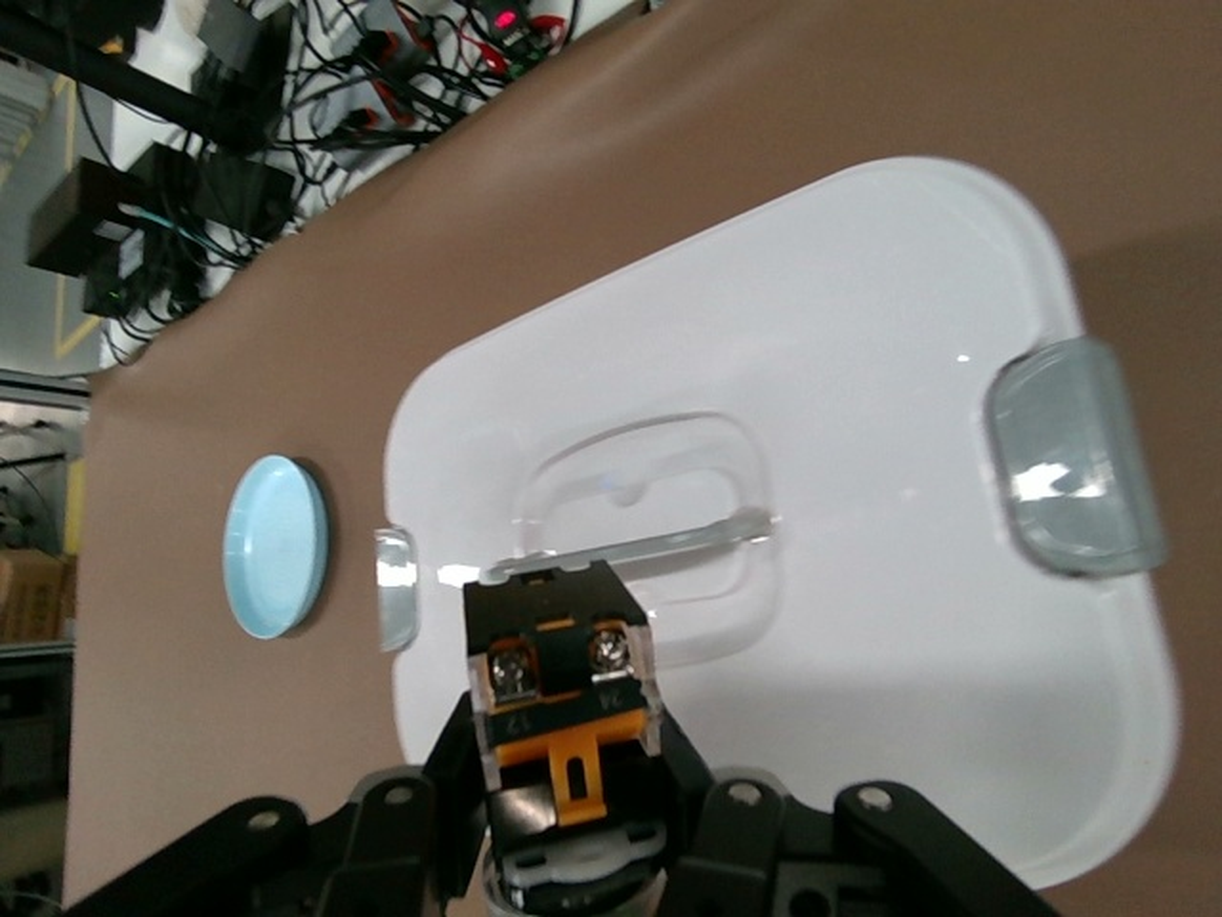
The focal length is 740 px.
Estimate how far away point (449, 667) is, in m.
0.35
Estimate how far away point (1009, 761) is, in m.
0.21
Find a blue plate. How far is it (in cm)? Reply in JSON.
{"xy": [277, 511], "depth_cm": 76.8}
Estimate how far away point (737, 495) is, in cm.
27.1
